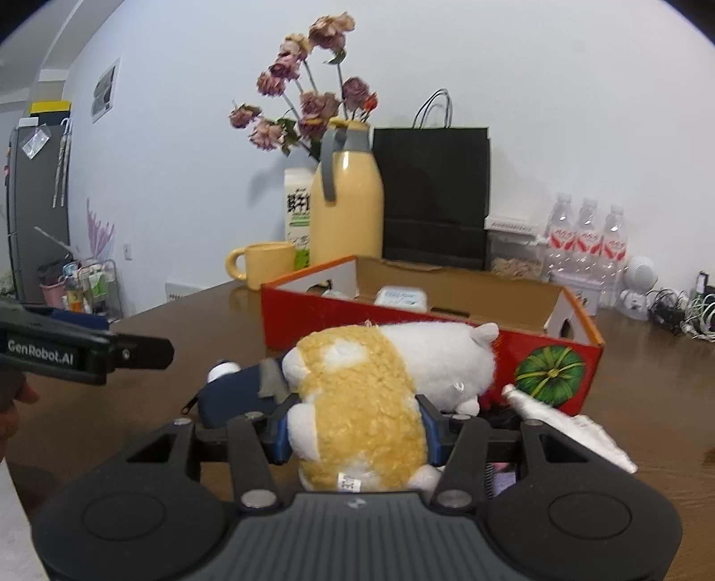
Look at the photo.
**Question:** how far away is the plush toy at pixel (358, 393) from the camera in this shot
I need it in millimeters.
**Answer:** I'd estimate 111 millimeters.

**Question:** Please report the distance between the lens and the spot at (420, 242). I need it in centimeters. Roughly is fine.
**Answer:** Close to 64 centimeters.

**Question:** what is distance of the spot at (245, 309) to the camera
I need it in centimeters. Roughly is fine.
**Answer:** Estimated at 48 centimeters.

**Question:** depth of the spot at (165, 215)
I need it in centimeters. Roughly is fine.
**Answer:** Around 113 centimeters.

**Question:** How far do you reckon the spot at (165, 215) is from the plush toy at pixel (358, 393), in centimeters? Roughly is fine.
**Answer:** They're about 136 centimeters apart.

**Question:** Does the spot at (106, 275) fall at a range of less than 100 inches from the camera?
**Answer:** yes

